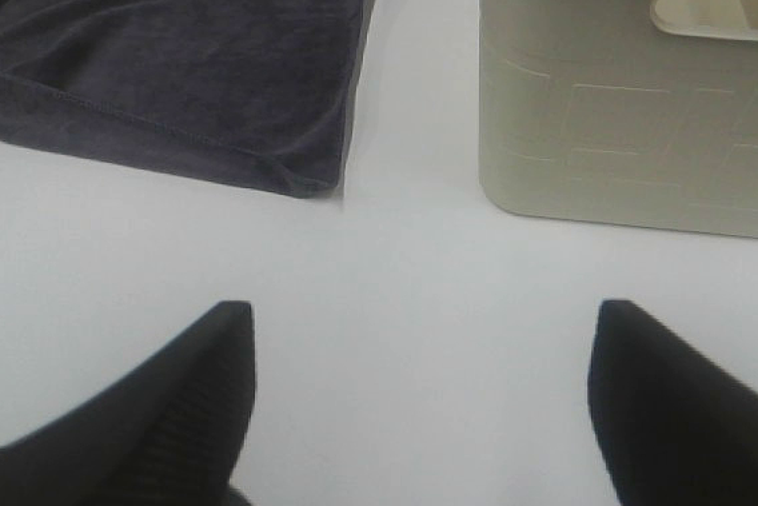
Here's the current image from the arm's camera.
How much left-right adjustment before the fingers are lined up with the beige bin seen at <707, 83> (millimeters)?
141 mm to the right, approximately.

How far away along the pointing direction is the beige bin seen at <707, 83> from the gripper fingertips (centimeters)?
21.0 cm forward.

